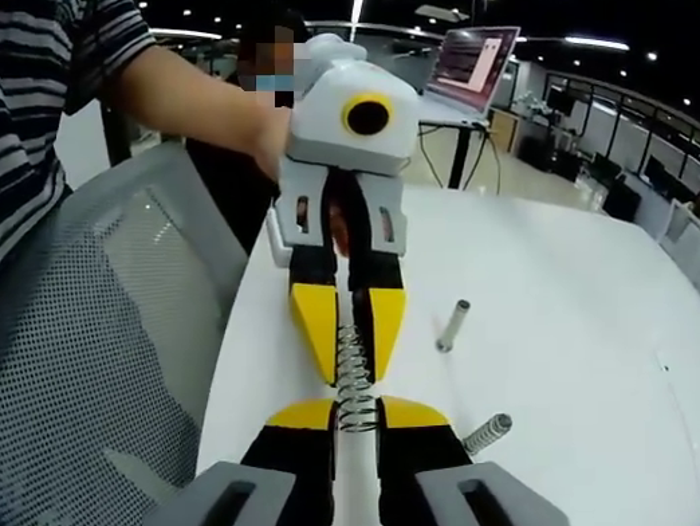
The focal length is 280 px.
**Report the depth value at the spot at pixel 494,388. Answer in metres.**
0.213 metres

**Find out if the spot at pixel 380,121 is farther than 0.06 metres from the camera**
yes

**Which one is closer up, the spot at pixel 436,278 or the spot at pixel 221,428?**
the spot at pixel 221,428

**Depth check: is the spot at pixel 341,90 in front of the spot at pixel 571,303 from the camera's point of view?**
yes

